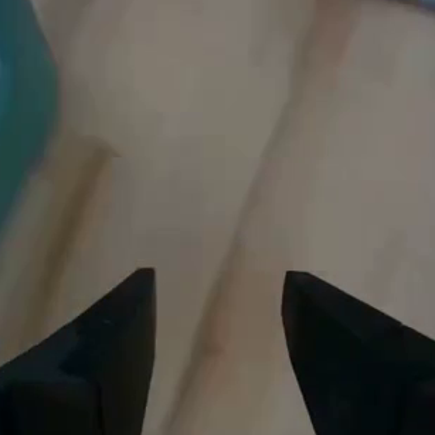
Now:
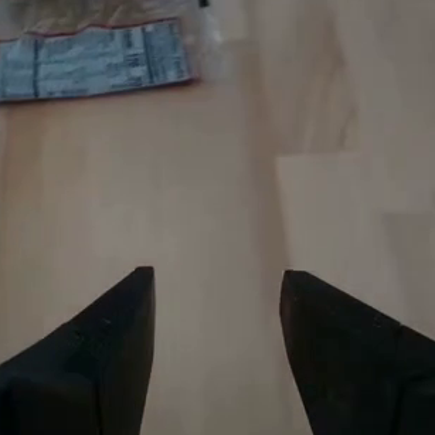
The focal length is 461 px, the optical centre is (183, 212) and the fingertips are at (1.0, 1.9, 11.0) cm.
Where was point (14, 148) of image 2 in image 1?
[319, 33]
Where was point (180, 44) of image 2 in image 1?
out of view
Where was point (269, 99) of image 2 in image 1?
out of view
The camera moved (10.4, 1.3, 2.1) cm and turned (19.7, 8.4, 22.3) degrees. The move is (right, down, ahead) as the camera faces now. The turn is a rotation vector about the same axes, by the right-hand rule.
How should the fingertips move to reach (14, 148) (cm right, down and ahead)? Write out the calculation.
Match in image 1: (319, 33)
Lens distortion: small
Without the rotation = (319, 33) rotated by (-19.7, -8.4, -22.3) degrees = (201, 177)
Parallax in x = 201 − 14 = 187 px
Pixels from centre = 201 − 183 = 18 px
Depth = (focal length × move right − pixels from centre × move ahead) / parallax = (461 × 10.4 − 18 × 2.1) / 187 = (4794.4 − 37.8) / 187 = 4756.6 / 187 = 25.4 cm
Right of the camera = (x − centre x) × depth / focal length = (14 − 183) × 25.4 / 461 = -9.3 cm
Down from the camera = (y − centre y) × depth / focal length = (148 − 212) × 25.4 / 461 = -3.5 cm
Offset = (right, down, depth) − fingertips = (-9.3, -3.5, 25.4) − (1.0, 1.9, 11.0) = (-10.3, -5.4, 14.4) cm
Would the fingertips close on that exact spot? no
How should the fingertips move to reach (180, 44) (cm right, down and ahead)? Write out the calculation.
Match in image 1: out of view, so can't triangulate
Depth ≈ 27.2 cm
Right of the camera = (x − centre x) × depth / focal length = (180 − 183) × 27.2 / 461 = -0.2 cm
Down from the camera = (y − centre y) × depth / focal length = (44 − 212) × 27.2 / 461 = -9.9 cm
Offset = (right, down, depth) − fingertips = (-0.2, -9.9, 27.2) − (1.0, 1.9, 11.0) = (-1.2, -11.8, 16.2) cm
Would the fingertips close on that exact spot? no
